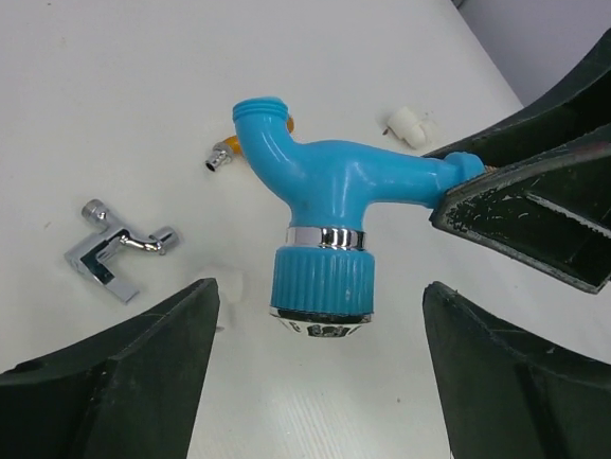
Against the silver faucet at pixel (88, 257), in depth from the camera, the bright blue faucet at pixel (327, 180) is closer.
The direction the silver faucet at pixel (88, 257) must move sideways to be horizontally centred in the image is right.
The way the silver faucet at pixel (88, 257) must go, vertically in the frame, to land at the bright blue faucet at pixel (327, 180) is up.
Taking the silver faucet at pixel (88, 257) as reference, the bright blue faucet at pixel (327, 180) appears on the right side in the photo.
